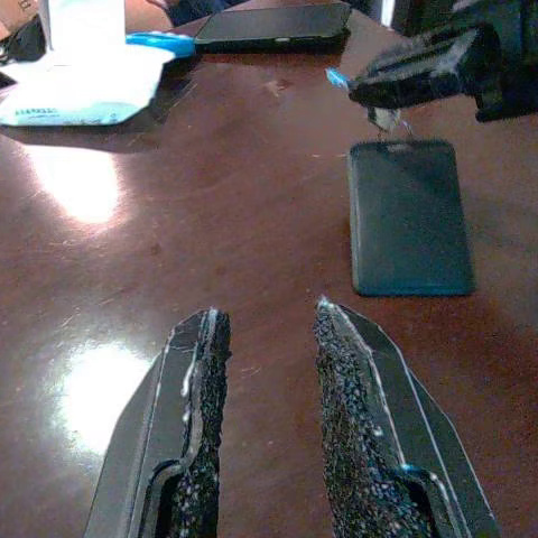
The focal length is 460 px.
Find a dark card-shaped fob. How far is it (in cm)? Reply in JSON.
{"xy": [409, 216], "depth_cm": 26.6}
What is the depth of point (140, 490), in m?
0.064
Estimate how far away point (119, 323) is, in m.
0.273
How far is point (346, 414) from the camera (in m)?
0.080
